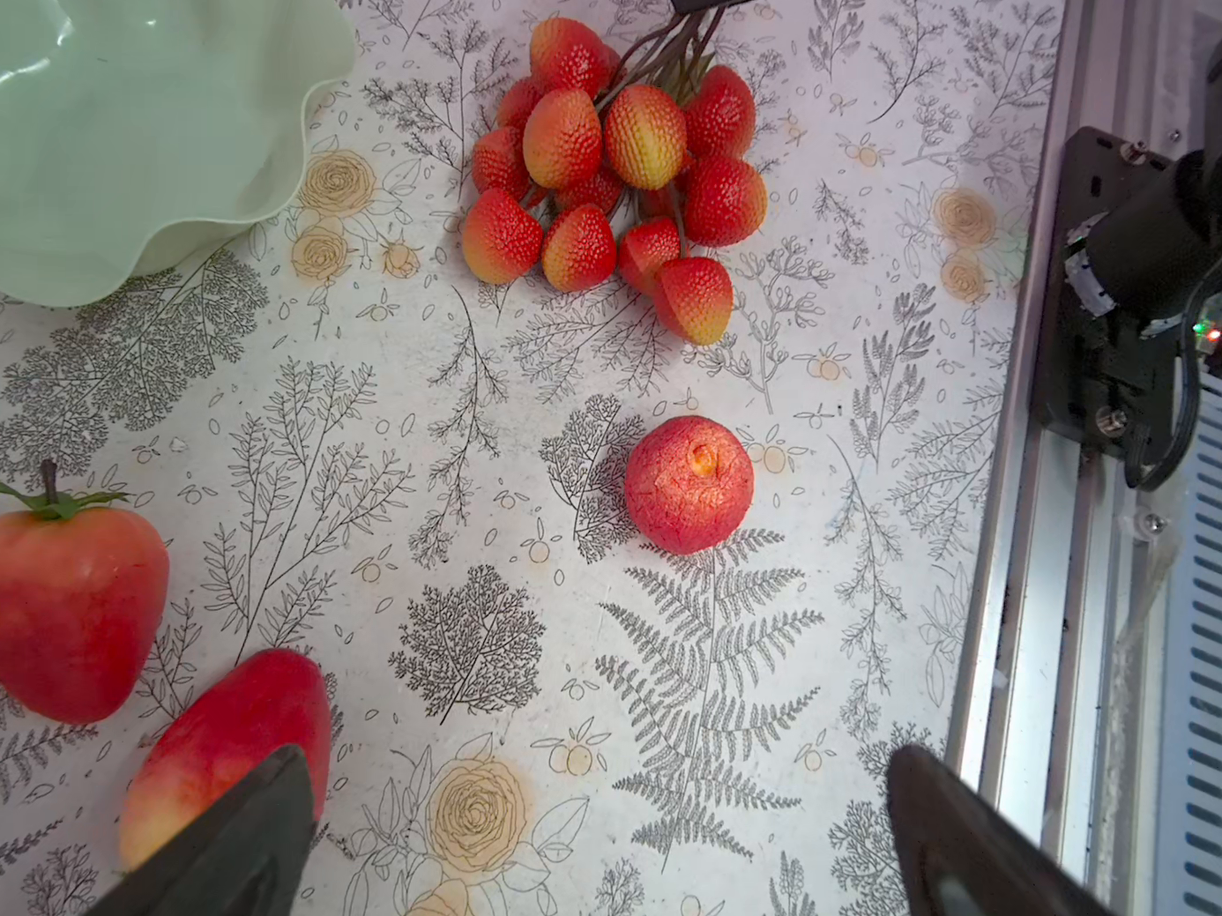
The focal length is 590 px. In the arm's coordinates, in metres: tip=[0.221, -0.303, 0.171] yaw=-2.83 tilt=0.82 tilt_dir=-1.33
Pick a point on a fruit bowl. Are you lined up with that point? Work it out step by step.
Fruit bowl: pixel (14, 66)
Spot straight below the gripper: (578, 706)
Gap right in the image ≈ -0.271 m
Gap up in the image ≈ 0.267 m
Image right, in the arm's axes = (cos(yaw), sin(yaw)) = (cos(-2.83), sin(-2.83)) = (-0.952, -0.307)
Image up, in the arm's axes = (-sin(yaw), cos(yaw)) = (0.307, -0.952)
Move = gap right × image right + gap up × image up = -0.271 × (-0.952, -0.307) + 0.267 × (0.307, -0.952) = (0.340, -0.171) m
New position = tip + move = (0.221, -0.303) + (0.340, -0.171) = (0.561, -0.474) m
Distance to move = √(0.340² + (-0.171)²) = 0.381 m
Lined up (within 0.02 m)? 0.381 ≥ 0.02, so no
